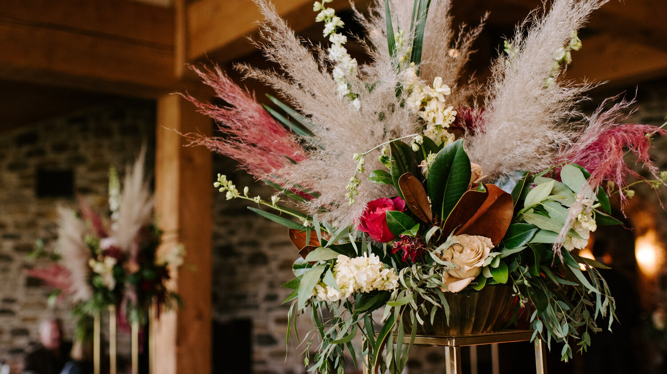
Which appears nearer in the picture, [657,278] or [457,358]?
[457,358]

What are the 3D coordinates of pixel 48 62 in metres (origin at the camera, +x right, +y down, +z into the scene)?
(-1.60, -0.70, 2.88)

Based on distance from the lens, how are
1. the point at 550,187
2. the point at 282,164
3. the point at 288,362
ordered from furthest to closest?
the point at 288,362
the point at 282,164
the point at 550,187

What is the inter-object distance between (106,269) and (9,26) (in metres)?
1.42

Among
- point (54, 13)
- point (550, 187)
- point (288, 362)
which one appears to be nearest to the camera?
point (550, 187)

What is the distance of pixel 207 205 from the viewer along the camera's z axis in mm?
3326

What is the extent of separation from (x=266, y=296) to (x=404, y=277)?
494 centimetres

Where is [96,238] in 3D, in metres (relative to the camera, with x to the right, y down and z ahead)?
(-1.37, 0.30, 2.97)

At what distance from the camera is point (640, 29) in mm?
2895

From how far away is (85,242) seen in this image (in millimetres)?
2938

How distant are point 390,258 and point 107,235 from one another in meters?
2.61

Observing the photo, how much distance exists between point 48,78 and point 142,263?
1213mm

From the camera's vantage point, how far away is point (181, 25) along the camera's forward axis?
3209 millimetres

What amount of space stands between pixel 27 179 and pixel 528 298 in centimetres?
640

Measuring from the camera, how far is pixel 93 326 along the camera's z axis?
4633 millimetres

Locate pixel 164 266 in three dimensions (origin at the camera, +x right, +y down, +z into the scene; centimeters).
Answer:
(-98, 46, 299)

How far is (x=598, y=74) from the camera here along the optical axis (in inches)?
157

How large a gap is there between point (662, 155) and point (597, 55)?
1091 millimetres

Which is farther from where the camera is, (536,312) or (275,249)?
(275,249)

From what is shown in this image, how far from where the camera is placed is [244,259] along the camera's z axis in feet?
18.8

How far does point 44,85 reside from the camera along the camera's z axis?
15.7 ft

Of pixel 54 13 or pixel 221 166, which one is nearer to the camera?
pixel 54 13

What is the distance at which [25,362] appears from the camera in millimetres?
4520
